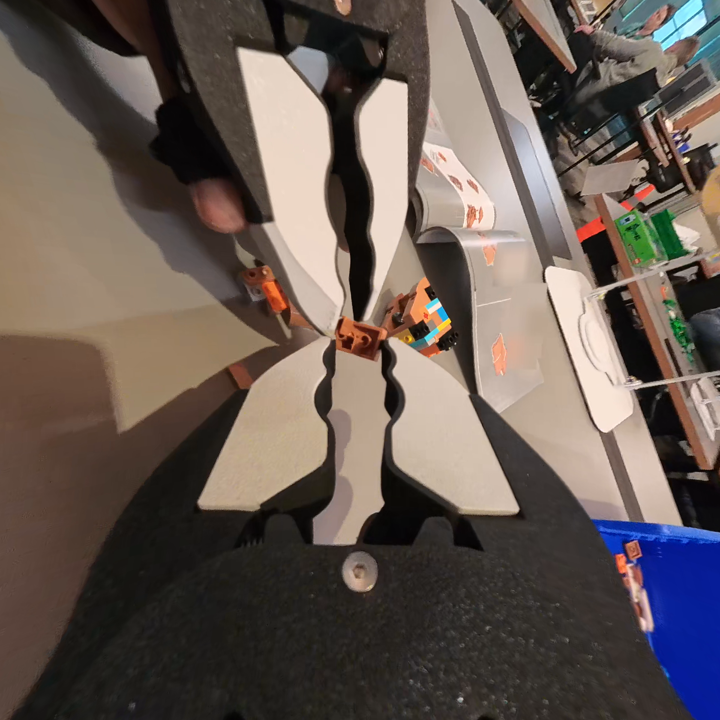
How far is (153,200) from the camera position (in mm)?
151

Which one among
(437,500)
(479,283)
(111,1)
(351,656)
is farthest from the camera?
(479,283)

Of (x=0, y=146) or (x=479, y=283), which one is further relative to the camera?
(x=479, y=283)

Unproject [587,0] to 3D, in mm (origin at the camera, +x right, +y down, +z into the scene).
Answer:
(2435, -3846, 3229)

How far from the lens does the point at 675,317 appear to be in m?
1.517

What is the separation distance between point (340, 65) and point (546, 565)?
0.529 feet

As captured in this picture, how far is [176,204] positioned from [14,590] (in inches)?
6.52

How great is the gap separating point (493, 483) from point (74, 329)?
0.159 metres

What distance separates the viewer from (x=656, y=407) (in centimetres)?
130.2

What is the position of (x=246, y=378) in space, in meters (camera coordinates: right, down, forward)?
(-0.056, 0.009, 0.150)

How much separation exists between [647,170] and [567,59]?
4.048 meters

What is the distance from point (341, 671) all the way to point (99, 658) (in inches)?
1.28

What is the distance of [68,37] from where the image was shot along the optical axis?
0.147 meters

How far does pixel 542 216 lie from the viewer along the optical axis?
18.00 inches

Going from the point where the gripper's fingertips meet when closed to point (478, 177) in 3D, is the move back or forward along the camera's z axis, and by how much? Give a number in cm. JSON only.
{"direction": "forward", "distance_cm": 22.1}

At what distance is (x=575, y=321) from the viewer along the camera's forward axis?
412mm

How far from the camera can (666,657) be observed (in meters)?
0.293

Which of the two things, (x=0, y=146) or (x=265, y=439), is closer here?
(x=265, y=439)

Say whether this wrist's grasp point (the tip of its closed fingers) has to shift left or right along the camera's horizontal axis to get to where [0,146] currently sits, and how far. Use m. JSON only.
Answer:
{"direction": "left", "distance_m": 0.146}

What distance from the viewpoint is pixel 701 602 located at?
287 millimetres

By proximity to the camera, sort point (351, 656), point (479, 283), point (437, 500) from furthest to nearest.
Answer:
point (479, 283) > point (437, 500) > point (351, 656)

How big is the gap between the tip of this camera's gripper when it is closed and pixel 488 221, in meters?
0.252

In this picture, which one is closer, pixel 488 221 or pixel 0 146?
pixel 0 146

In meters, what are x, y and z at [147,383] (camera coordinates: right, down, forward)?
(-0.091, 0.010, 0.130)

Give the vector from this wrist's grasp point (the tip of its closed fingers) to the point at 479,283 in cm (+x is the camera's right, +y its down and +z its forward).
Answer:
(9.4, -5.2, 9.2)

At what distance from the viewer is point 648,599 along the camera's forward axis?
12.33 inches

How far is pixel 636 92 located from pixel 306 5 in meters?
4.145
